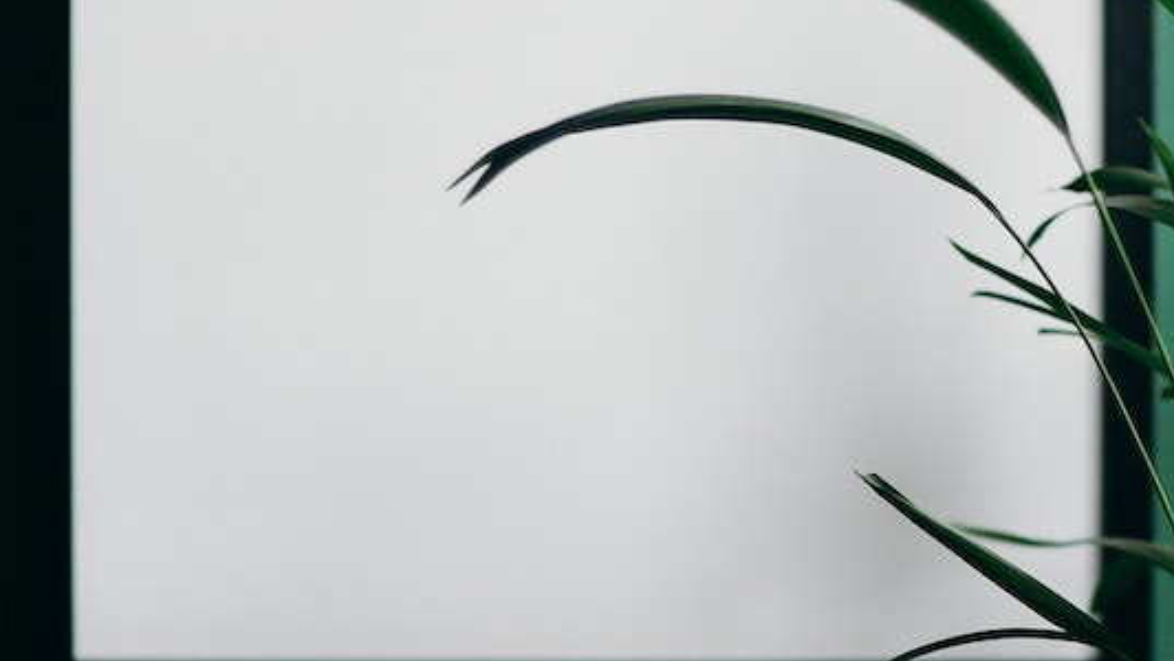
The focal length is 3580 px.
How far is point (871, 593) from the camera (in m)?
1.13
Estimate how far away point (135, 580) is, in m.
1.03
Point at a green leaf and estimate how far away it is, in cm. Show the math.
Position in the image: (716, 115)
Endpoints: (479, 157), (998, 206)
Apparent size = √((998 − 479)² + (206 − 157)²) = 521 px
Actual size ≈ 13.8 cm
Depth = focal length × actual size ÷ apparent size = 3580 × 13.8 ÷ 521 = 94.8 cm
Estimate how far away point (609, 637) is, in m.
1.09
